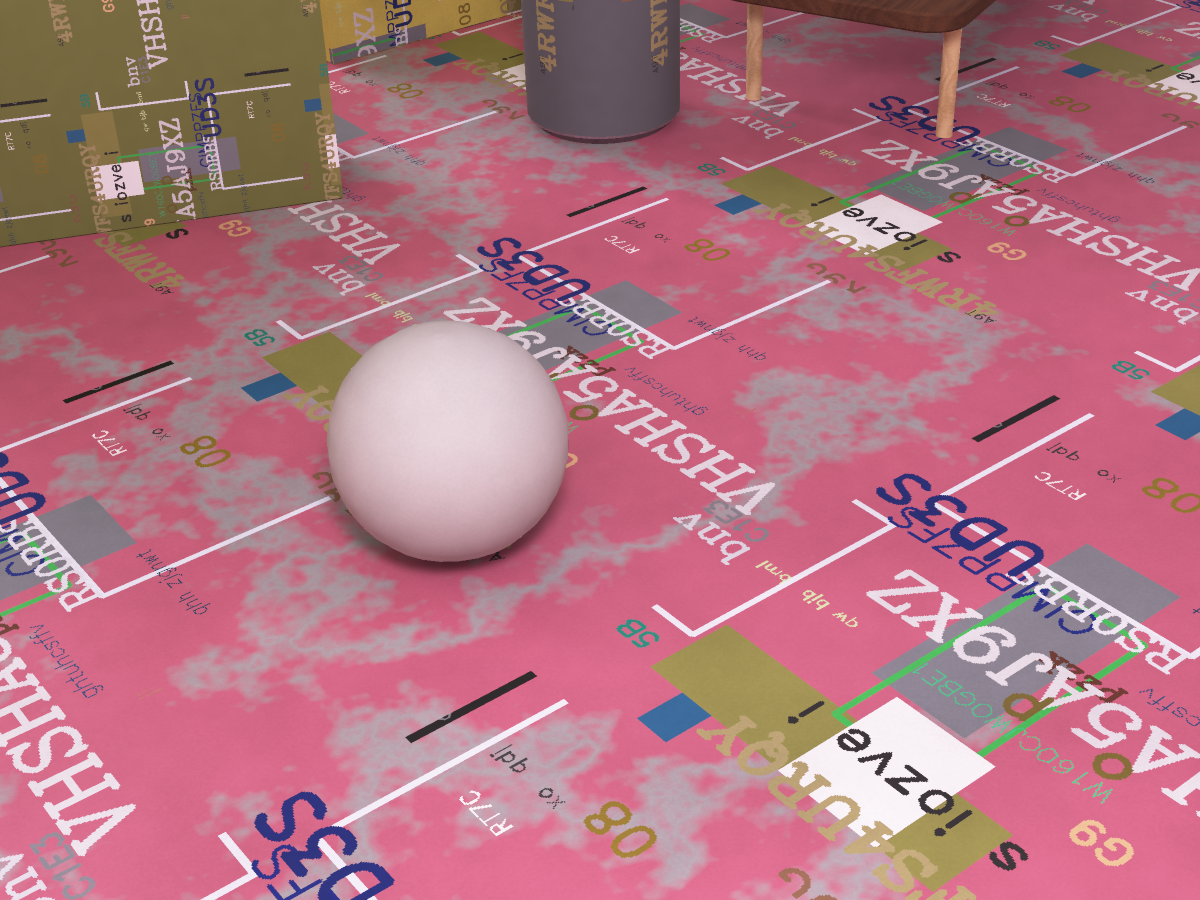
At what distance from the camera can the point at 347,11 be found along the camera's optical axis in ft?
2.628

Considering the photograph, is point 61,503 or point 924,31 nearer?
point 61,503

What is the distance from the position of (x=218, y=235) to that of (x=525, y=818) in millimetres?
335

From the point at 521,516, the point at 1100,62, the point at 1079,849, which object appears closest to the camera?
the point at 1079,849

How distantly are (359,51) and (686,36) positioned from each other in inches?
6.13

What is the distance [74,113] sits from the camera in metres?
0.641

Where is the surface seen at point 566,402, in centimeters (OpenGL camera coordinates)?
(-1.1, 1.5, -55.7)

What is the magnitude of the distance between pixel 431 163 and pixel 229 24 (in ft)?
0.356

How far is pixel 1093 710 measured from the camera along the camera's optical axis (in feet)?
1.413

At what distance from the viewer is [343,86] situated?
2.583 ft

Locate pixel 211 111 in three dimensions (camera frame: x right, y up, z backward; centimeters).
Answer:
(-14.7, 12.8, -65.4)

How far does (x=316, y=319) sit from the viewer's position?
1.993 ft

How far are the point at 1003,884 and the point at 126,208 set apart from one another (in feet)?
1.426

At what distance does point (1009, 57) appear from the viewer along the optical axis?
79.4cm

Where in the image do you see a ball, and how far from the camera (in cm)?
(447, 441), 44.6 cm

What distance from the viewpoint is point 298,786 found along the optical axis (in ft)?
1.366

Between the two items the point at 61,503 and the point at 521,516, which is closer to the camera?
the point at 521,516

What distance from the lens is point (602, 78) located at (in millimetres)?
705
